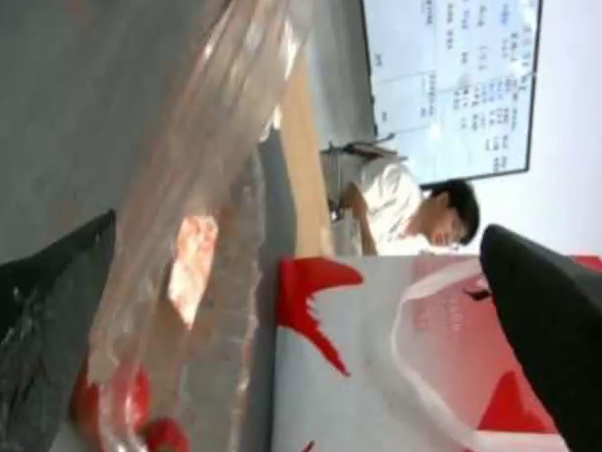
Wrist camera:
The camera sees the surface at column 404, row 185 at a depth of 2469 millimetres.
The camera sees the surface at column 292, row 221 at a depth of 576 millimetres.
The camera sees the surface at column 549, row 285 at a depth of 105 millimetres.
The camera sees the surface at column 277, row 406 at a depth of 402 millimetres.
The camera sees the surface at column 244, row 365 at a depth of 246 millimetres.
The camera sees the surface at column 365, row 51 at a depth of 3211 millimetres.
Measured from the camera, the surface at column 482, row 183 is 3410 millimetres away.
